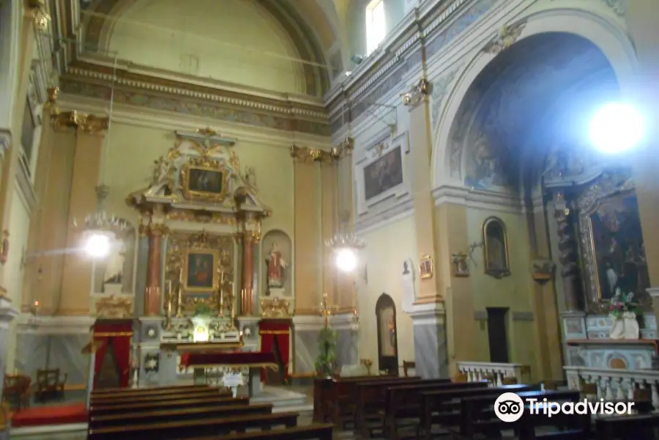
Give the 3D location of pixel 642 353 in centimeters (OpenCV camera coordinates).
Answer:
(483, 206, 798)

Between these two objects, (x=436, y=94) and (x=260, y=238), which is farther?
(x=260, y=238)

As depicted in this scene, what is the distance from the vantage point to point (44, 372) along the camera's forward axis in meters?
9.73

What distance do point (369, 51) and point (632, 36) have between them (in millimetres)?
7264

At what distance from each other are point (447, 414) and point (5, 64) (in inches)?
282

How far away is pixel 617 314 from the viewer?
8.49m

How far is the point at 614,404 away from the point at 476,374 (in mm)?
3805

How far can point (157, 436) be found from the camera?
3.67 meters

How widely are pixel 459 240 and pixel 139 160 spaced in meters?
7.62

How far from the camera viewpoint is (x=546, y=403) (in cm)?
450

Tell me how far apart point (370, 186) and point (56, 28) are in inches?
284

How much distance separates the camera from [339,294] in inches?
508

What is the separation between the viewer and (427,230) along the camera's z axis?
974 centimetres

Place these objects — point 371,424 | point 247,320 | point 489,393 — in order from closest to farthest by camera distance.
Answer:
point 489,393, point 371,424, point 247,320

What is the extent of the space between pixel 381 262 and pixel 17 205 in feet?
23.4

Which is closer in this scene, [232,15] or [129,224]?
[129,224]

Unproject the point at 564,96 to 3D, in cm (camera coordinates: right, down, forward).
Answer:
(447, -235, 983)

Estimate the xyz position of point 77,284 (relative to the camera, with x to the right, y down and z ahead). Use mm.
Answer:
(-5290, 1363, 10875)

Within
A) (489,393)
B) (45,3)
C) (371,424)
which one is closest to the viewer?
(489,393)

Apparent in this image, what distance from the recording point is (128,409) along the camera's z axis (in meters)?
4.59

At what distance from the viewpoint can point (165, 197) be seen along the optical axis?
11836mm

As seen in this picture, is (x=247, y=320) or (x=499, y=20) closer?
(x=499, y=20)

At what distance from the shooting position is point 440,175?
9641mm
